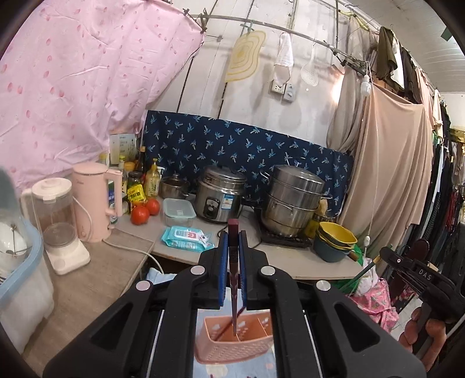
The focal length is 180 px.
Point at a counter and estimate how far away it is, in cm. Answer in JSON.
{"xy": [291, 259], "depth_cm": 73.2}
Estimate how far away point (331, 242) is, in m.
0.726
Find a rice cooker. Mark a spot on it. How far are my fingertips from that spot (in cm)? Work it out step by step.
Where the fingertips would meet: at (232, 235), depth ≈ 13.1 cm
Rice cooker: at (221, 198), depth ≈ 83.6 cm
Forward = object depth - fingertip depth = 83.6 - 13.1 = 70.5 cm
Right of the fingertips ≈ -5.5 cm
Down from the fingertips ≈ 1.0 cm
Distance = √(forward² + right² + down²) = √(70.5² + (-5.5)² + 1.0²) = 70.7 cm
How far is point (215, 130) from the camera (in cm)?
102.4
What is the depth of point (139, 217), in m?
0.670
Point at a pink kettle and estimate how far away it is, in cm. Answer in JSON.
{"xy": [94, 201], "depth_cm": 42.3}
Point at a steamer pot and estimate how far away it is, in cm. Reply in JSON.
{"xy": [291, 201], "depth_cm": 76.9}
